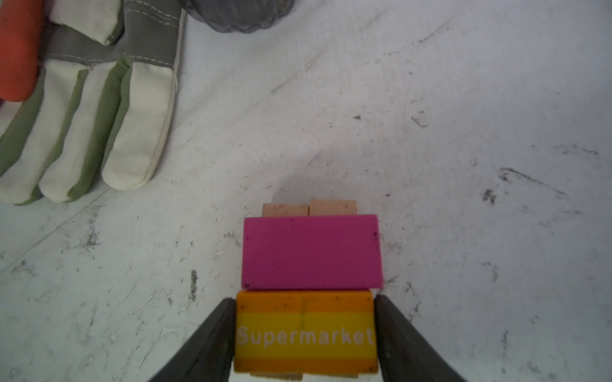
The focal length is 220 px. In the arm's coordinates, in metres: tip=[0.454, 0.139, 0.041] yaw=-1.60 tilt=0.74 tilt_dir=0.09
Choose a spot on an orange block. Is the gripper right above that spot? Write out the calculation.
Orange block: pixel (300, 332)
Spot straight below the gripper: (299, 307)
Error right in the image: about 0.001 m
Error up in the image: about -0.007 m
Image right, in the arm's axes = (cos(yaw), sin(yaw)) = (cos(-1.60), sin(-1.60)) = (-0.029, -1.000)
Image up, in the arm's axes = (-sin(yaw), cos(yaw)) = (1.000, -0.029)
Move = error right * image right + error up * image up = 0.001 * (-0.029, -1.000) + (-0.007) * (1.000, -0.029) = (-0.007, -0.001) m
Goal = tip + move = (0.454, 0.139) + (-0.007, -0.001) = (0.447, 0.138) m
Length of the move = sqrt((-0.007)^2 + (-0.001)^2) = 0.007 m
Lined up (within 0.02 m)? 0.007 < 0.02, so yes
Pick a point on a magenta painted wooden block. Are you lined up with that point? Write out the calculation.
Magenta painted wooden block: pixel (302, 252)
Spot straight below the gripper: (299, 307)
Error right in the image: about 0.001 m
Error up in the image: about 0.022 m
Image right, in the arm's axes = (cos(yaw), sin(yaw)) = (cos(-1.60), sin(-1.60)) = (-0.029, -1.000)
Image up, in the arm's axes = (-sin(yaw), cos(yaw)) = (1.000, -0.029)
Move = error right * image right + error up * image up = 0.001 * (-0.029, -1.000) + 0.022 * (1.000, -0.029) = (0.022, -0.002) m
Goal = tip + move = (0.454, 0.139) + (0.022, -0.002) = (0.476, 0.137) m
Length of the move = sqrt(0.022^2 + (-0.002)^2) = 0.022 m
Lined up (within 0.02 m)? 0.022 >= 0.02, so no
